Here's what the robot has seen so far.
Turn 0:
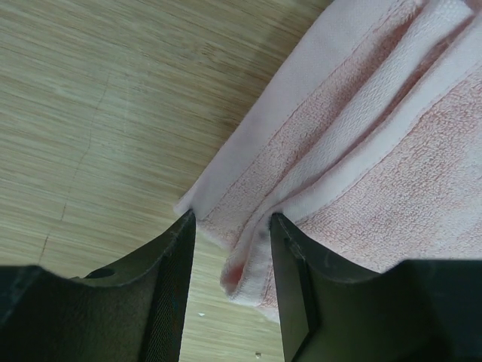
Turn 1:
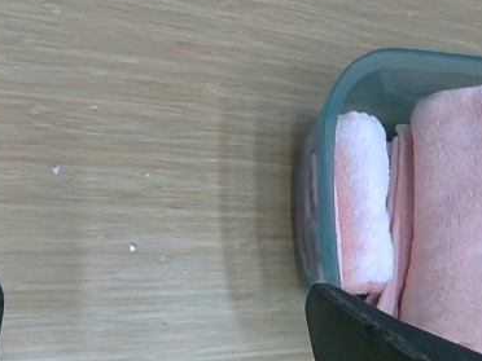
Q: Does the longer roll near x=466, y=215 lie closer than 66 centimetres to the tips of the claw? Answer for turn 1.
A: yes
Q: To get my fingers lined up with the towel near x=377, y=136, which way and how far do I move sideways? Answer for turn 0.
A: 6.6 centimetres right
